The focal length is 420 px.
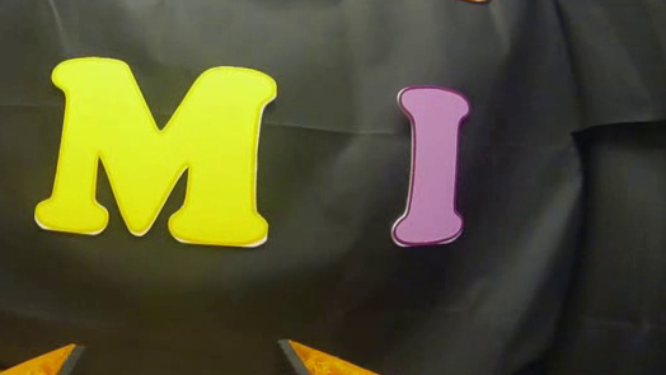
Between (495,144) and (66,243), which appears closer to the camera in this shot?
(66,243)

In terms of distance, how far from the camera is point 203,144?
582 millimetres

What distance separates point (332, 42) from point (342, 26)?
47mm

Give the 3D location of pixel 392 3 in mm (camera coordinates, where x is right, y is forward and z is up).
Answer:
(144, 722, 394)

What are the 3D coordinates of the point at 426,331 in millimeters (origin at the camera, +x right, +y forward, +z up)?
(212, 777, -323)

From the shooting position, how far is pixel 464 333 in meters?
0.825

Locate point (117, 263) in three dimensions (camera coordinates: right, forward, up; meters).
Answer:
(-0.317, 0.540, -0.137)

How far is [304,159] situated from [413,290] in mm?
357

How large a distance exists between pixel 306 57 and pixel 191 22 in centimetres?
20.1

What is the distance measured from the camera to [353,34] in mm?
681

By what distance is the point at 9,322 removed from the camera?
47.1 cm

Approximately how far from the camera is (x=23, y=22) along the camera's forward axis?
45.9cm

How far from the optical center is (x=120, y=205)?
536 mm

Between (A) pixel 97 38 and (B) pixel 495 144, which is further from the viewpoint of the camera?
(B) pixel 495 144

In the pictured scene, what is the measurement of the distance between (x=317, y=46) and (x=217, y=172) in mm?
293

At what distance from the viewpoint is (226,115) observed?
0.593 meters

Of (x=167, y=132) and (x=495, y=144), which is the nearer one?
(x=167, y=132)

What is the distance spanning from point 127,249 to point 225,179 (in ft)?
0.637

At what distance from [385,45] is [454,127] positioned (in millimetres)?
218

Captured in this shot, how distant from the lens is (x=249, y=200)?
0.609m

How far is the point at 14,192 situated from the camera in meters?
0.472
